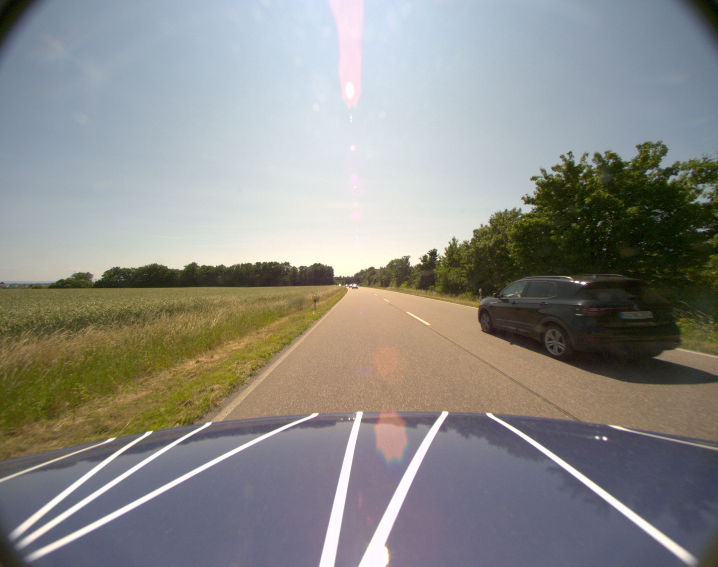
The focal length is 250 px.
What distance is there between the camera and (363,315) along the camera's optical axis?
43.0ft

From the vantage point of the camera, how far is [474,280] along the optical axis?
22.6 m

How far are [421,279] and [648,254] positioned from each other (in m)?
31.9

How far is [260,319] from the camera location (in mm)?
10999

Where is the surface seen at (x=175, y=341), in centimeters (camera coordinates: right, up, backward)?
(-517, -154, -704)

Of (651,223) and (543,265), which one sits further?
(543,265)

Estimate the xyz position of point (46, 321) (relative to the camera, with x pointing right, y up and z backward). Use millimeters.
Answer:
(-8438, -930, -6778)

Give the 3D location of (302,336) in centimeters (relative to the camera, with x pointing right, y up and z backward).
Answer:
(-184, -161, -807)

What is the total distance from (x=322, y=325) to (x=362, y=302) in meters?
11.9

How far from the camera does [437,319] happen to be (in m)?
10.9

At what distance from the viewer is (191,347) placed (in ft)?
20.5

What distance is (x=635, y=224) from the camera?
394 inches

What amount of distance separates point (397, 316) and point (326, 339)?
558 cm

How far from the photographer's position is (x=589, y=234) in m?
10.2

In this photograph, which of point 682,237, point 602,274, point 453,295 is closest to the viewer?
point 682,237

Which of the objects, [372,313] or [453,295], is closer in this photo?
[372,313]

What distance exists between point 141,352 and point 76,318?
3280 millimetres

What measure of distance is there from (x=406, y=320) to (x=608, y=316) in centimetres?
754

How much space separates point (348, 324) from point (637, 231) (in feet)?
37.6

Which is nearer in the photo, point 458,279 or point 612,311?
point 612,311

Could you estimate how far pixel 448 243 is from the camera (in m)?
31.9

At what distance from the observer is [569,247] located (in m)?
11.1

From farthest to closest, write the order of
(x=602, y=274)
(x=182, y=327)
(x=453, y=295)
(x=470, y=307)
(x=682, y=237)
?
(x=453, y=295)
(x=470, y=307)
(x=602, y=274)
(x=682, y=237)
(x=182, y=327)
